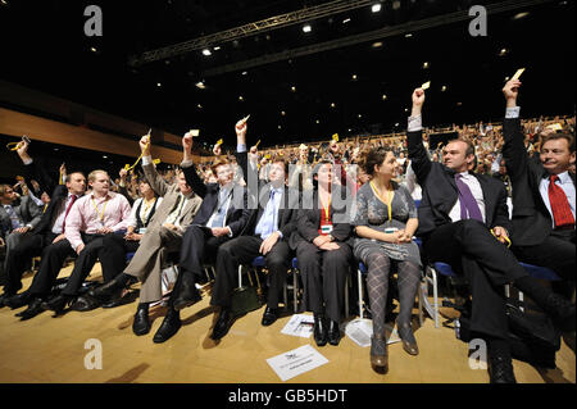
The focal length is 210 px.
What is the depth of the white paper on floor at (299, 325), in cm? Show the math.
Endpoints: (280, 331), (313, 331)
True size ~ 28.2 cm
Size in the image = 313 - 280 = 33 px
Depth = focal length * true size / size in the image = 210 * 28.2 / 33 = 179.5 cm
